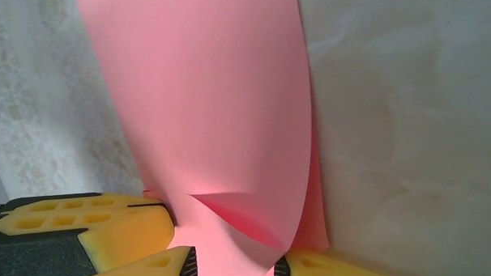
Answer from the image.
Moving straight along its axis, the tool tip reaches the level of the paper located at (194, 23) after 3.2 centimeters.
Relative to where the gripper currently aims, the paper located at (194, 23) lies 1.3 centimeters to the left and 6.3 centimeters up.
